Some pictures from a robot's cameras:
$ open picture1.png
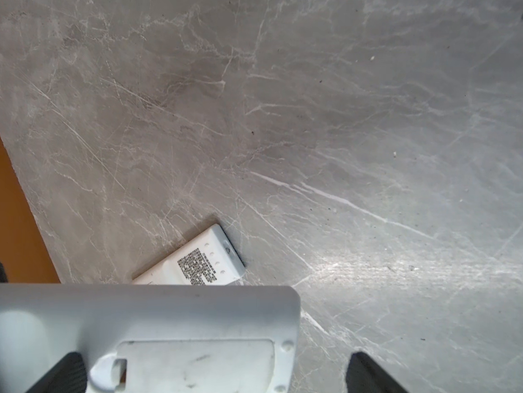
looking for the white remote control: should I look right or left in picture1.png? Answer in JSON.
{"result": "left"}
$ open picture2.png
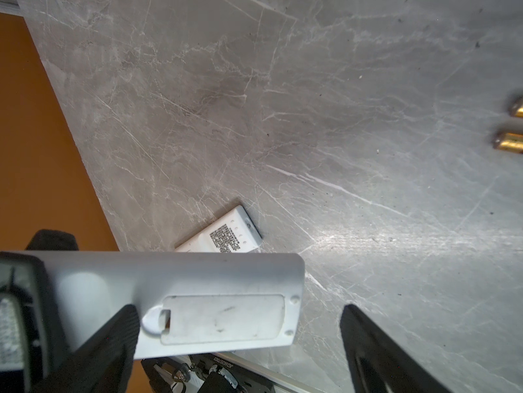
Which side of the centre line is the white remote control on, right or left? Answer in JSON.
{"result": "left"}
